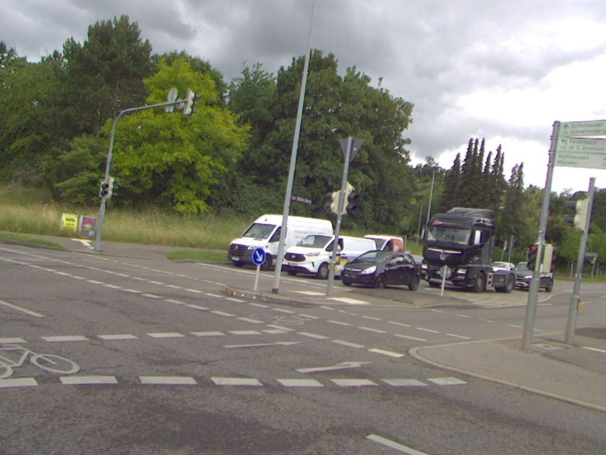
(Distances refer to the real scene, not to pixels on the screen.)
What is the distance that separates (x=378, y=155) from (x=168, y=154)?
2119 centimetres

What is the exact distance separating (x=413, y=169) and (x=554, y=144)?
55199mm

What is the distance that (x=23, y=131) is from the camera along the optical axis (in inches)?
2209

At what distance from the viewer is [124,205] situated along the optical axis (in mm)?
42701

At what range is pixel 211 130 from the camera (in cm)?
4348

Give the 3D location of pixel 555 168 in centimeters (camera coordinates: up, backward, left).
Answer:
(100, -1003, -443)

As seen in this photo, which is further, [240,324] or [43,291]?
[43,291]

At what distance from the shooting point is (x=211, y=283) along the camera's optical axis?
16.2m

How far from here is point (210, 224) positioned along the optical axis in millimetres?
40625

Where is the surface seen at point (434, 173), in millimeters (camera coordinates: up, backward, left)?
(4328, -47502, -10899)

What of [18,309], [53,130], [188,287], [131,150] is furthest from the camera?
[53,130]

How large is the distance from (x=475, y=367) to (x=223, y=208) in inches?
1516

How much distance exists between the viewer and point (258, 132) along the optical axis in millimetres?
54070

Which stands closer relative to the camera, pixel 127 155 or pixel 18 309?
pixel 18 309

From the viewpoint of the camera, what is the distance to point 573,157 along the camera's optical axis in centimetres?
977

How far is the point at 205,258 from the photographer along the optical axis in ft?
87.8

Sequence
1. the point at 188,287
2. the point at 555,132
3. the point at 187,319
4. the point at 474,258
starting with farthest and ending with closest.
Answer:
the point at 474,258 > the point at 188,287 > the point at 555,132 > the point at 187,319

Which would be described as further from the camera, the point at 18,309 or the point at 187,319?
the point at 187,319

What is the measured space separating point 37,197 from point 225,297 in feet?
124

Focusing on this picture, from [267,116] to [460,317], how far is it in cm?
3932

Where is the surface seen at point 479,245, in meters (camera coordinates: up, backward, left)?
(-0.80, -25.61, -7.95)

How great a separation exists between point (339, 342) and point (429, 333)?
3.01 meters

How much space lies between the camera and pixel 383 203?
55197 mm
